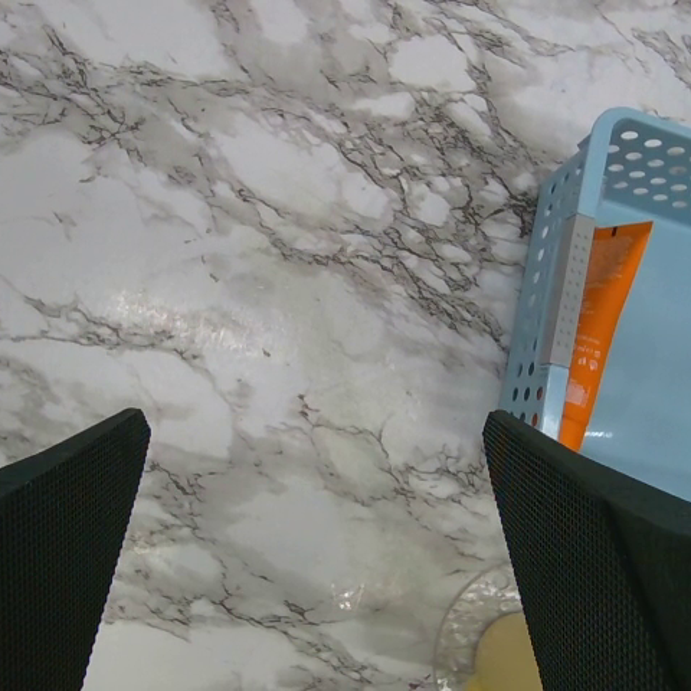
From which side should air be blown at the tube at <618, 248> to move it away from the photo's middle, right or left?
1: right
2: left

2

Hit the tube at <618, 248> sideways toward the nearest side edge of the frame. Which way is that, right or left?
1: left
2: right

2

